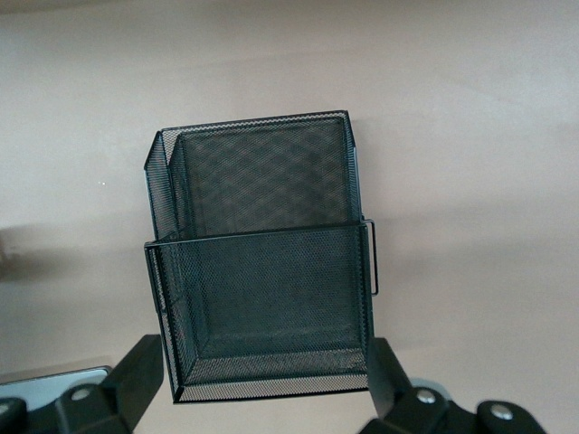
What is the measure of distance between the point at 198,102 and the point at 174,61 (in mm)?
68

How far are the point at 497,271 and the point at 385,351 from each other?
0.501 m

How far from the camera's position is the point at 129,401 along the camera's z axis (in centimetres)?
11.8

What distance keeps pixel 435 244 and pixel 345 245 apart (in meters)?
0.141

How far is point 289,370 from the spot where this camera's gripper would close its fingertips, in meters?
0.315

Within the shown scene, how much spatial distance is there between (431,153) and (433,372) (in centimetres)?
35.4

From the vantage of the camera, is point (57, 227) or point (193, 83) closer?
point (193, 83)

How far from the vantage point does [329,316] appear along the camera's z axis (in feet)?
1.809

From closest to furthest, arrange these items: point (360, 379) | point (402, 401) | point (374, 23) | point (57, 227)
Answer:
point (402, 401) < point (360, 379) < point (374, 23) < point (57, 227)

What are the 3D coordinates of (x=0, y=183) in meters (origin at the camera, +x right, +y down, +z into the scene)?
(-0.455, -0.054, 0.542)

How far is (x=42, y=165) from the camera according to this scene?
1.761 feet

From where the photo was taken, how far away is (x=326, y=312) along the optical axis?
1.808 ft

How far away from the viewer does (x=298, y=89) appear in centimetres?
51.1

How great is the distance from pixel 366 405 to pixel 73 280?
524mm

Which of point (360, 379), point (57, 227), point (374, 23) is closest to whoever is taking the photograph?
point (360, 379)

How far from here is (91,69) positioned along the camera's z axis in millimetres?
514

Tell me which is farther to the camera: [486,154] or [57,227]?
[57,227]

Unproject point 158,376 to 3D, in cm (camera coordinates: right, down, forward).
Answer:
(-5.5, 6.6, 14.4)

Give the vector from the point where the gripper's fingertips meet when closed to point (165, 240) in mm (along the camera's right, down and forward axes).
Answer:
(-145, -33, 266)

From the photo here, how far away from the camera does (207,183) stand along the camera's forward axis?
1.741ft

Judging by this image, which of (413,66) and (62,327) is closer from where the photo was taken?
(413,66)

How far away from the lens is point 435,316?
0.556 meters

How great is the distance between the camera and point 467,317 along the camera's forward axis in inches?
21.84

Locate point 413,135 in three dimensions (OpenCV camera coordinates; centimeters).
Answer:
(18.0, -12.3, 51.6)

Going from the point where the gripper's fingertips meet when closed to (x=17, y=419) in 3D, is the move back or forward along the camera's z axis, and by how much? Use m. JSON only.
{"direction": "back", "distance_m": 0.068}

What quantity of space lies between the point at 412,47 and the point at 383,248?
0.973 feet

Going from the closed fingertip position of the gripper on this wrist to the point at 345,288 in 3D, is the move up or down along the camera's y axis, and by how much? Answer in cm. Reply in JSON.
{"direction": "down", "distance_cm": 5.0}
